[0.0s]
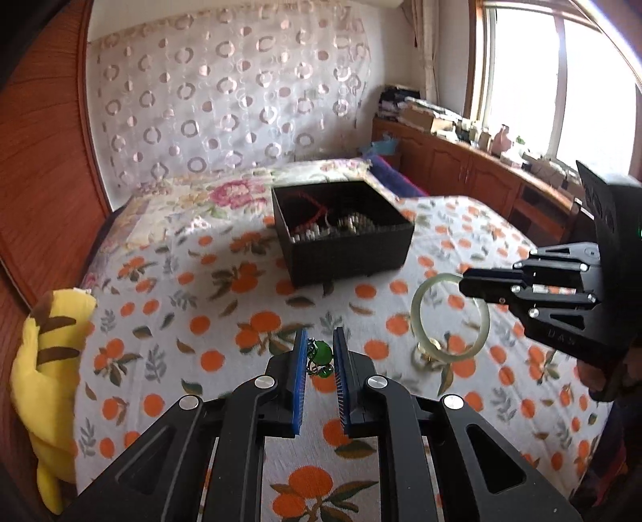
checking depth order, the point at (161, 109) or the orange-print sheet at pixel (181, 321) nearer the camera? the orange-print sheet at pixel (181, 321)
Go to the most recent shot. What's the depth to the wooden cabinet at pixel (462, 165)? ~1.26 meters
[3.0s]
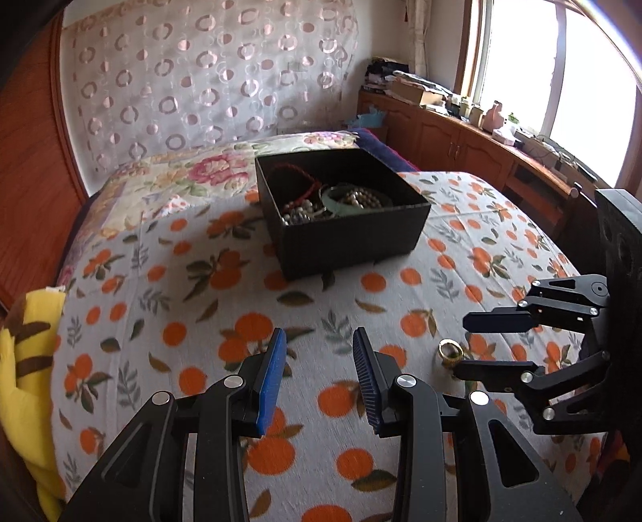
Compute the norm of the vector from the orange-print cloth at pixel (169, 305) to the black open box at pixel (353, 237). ~0.16 meters
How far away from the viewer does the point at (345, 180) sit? ~0.27 meters
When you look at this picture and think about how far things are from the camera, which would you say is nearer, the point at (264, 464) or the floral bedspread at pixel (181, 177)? the point at (264, 464)
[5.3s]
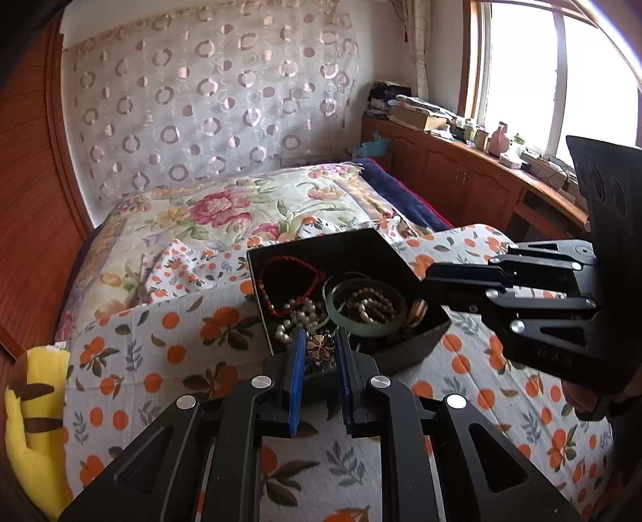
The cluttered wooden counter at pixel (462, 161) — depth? ~1.17 meters
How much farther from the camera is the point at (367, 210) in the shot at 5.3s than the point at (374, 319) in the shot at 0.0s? 0.72 meters
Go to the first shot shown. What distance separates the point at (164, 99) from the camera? ~1.23 meters
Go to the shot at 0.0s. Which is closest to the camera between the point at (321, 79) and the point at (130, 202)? the point at (130, 202)
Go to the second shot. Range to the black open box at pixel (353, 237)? ~0.18 meters
